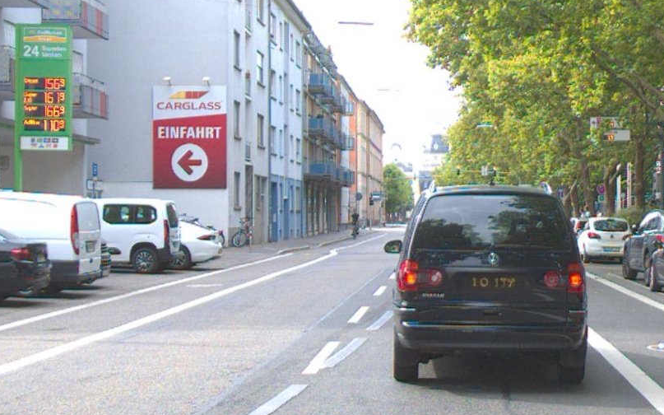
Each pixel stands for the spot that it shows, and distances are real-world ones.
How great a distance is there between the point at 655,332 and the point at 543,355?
18.8 feet

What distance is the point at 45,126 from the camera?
1495 inches

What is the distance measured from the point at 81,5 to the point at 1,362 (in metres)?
35.0

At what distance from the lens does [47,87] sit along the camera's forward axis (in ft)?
125

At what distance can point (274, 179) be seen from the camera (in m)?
69.5

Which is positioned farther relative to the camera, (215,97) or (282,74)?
(282,74)

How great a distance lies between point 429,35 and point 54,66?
1538 centimetres

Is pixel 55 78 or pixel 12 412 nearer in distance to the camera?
pixel 12 412

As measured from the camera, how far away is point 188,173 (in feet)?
182

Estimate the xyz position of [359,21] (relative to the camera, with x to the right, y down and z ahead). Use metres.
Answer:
(1.10, -6.79, 51.29)

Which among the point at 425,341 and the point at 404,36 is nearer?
the point at 425,341

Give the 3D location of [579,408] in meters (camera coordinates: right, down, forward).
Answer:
(1.94, 1.50, 10.30)

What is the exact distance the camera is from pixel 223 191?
182 ft

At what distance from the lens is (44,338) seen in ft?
56.5

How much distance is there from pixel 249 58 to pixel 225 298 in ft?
128

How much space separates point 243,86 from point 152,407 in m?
48.9

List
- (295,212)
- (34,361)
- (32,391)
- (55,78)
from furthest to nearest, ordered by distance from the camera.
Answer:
(295,212) → (55,78) → (34,361) → (32,391)

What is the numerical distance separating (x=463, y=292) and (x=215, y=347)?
15.9 ft

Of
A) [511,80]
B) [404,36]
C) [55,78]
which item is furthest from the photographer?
[511,80]

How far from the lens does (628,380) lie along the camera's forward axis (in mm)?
11942

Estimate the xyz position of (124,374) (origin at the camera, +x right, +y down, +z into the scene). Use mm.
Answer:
(-1917, 1484, 12721)

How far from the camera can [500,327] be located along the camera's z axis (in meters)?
10.9

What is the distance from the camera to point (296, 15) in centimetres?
7616
